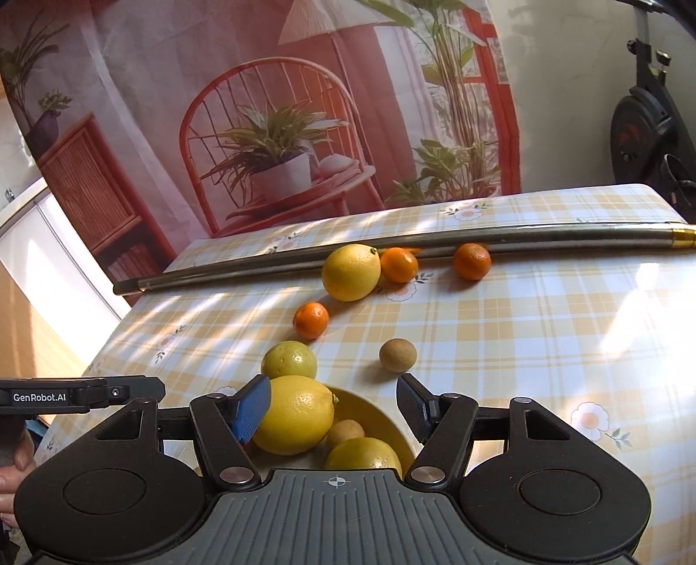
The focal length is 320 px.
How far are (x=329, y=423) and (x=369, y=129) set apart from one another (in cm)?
69.5

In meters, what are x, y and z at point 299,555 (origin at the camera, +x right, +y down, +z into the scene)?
(-0.005, 0.036, 0.037)

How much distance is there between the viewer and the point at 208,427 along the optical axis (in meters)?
0.076

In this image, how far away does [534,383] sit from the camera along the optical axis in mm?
198

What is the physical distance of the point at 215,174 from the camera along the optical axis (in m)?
0.651

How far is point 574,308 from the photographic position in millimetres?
225

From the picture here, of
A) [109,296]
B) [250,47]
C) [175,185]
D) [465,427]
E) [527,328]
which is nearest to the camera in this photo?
[465,427]

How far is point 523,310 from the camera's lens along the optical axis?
0.248 meters

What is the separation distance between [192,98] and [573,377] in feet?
2.495

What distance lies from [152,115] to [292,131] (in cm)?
31.8

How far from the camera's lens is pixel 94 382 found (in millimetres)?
159

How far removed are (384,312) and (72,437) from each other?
456 millimetres

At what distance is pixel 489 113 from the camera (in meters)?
0.709

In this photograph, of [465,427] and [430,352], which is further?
[430,352]

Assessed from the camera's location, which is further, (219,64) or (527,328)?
(219,64)

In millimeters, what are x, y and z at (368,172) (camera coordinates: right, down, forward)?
(87, -323, 753)

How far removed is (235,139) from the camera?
2.027ft

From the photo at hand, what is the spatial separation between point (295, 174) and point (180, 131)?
11.10 inches

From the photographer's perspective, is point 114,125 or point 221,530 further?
point 114,125

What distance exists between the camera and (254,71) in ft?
1.773

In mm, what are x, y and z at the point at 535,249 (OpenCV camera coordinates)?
(206, -56, 283)

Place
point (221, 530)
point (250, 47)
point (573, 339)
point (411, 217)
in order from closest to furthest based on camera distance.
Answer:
point (221, 530) < point (573, 339) < point (411, 217) < point (250, 47)

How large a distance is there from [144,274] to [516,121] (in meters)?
1.112
